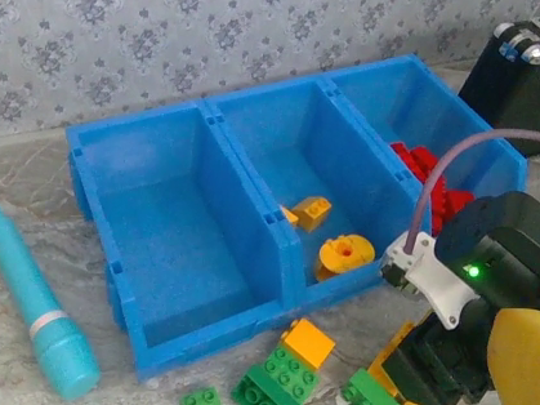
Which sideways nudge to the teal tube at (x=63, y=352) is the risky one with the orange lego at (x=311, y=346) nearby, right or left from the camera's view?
right
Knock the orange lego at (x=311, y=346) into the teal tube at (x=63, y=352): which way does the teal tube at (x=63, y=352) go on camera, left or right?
left
